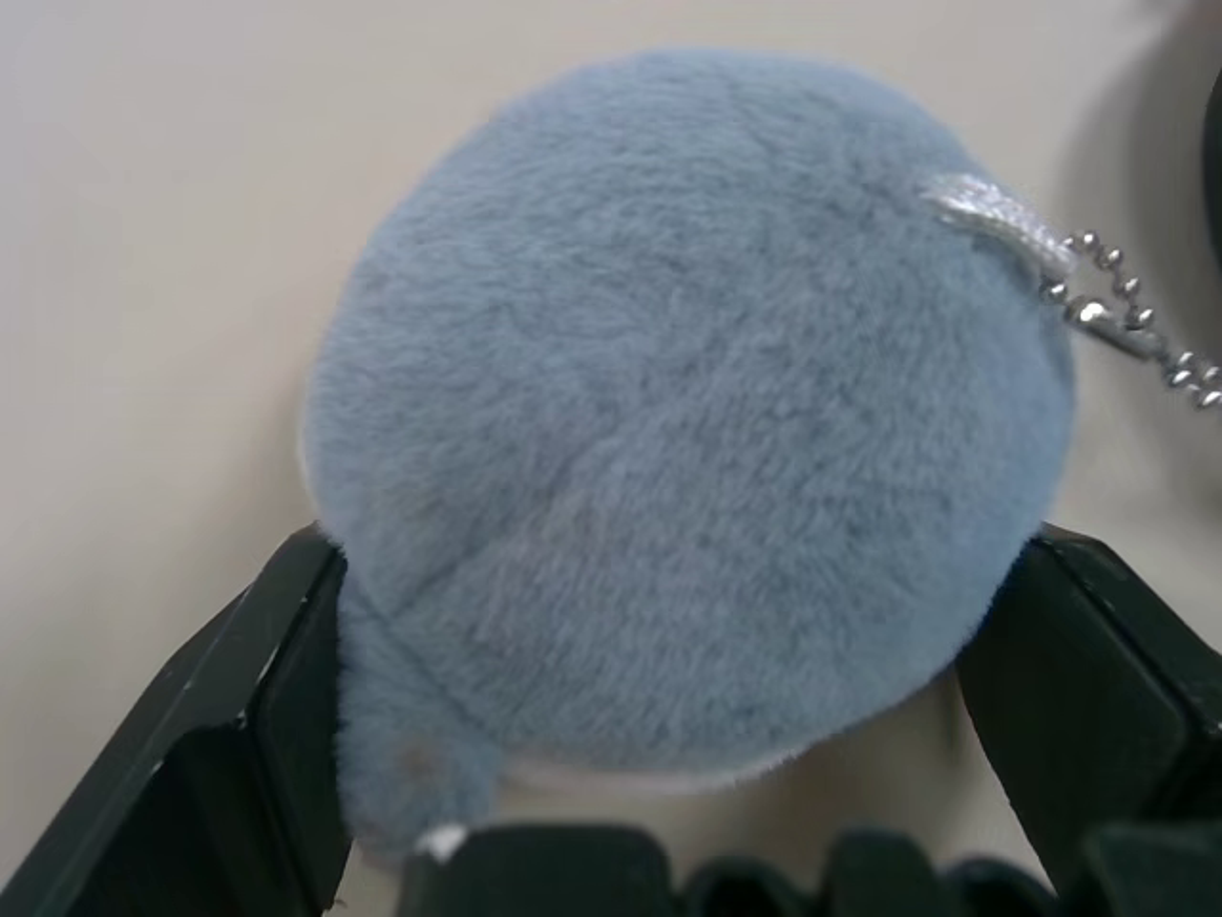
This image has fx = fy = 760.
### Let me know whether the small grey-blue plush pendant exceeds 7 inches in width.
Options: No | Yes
No

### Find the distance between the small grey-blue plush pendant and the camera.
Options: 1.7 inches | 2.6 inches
2.6 inches

